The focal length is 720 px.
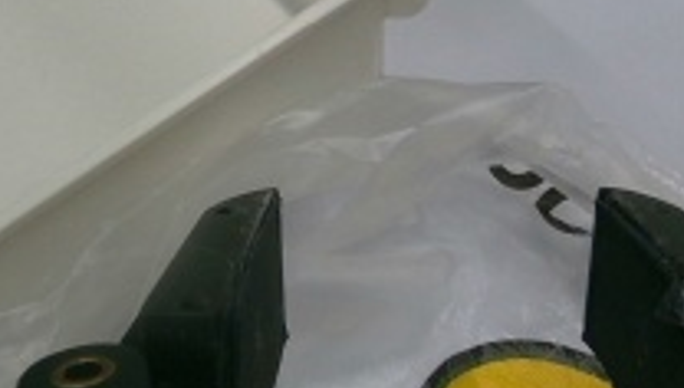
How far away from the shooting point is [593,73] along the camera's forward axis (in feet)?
0.88

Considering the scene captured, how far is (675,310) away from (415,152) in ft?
0.32

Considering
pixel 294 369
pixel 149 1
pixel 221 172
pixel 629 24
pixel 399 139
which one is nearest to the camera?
pixel 399 139

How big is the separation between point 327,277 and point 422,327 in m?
0.04

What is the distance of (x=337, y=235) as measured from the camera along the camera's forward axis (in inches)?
9.17

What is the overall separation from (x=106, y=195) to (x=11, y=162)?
114mm

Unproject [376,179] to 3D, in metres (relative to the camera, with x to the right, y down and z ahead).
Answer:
(0.009, -0.003, 0.172)

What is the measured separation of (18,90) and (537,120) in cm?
22.2

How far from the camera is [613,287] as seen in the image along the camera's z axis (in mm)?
94

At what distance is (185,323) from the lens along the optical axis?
7.3 cm

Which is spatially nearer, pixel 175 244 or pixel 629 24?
pixel 175 244

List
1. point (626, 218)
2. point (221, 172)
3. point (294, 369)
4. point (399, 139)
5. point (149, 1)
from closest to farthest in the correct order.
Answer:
point (626, 218) → point (399, 139) → point (221, 172) → point (294, 369) → point (149, 1)

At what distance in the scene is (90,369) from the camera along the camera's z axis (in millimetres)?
72

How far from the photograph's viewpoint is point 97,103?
29.3cm

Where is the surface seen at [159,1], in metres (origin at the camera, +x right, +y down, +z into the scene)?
(-0.077, -0.081, 0.313)

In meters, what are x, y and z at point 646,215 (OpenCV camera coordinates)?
(0.040, 0.003, 0.090)

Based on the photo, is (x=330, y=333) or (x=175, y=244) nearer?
(x=175, y=244)

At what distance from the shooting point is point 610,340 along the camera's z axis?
0.313 feet

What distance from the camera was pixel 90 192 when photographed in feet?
0.62

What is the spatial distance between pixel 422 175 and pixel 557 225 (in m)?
0.07

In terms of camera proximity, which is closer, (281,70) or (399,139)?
(399,139)

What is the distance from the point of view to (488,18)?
0.947ft

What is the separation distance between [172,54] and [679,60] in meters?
0.20
